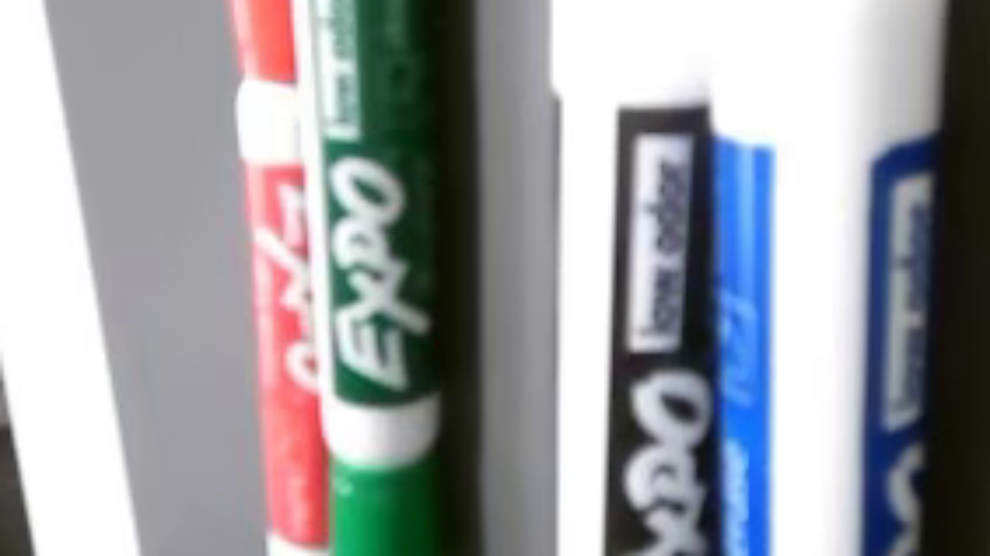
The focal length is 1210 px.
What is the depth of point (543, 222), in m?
0.153
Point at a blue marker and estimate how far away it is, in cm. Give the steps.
Pixel: (830, 400)
Edges: (722, 442), (924, 452)
Size in pixels = √((924 − 722)² + (452 − 442)²) = 202 px
Physical size ≈ 1.7 cm
Distance from the camera = focal length × physical size ÷ size in pixels = 1210 × 1.7 ÷ 202 = 10.2 cm
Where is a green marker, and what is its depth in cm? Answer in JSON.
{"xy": [372, 218], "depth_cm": 16.0}
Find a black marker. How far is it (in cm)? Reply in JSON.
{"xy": [634, 323], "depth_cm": 11.7}
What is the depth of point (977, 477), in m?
0.109
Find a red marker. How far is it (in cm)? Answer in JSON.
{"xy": [267, 295], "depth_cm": 18.4}
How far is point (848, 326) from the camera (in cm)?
9.7
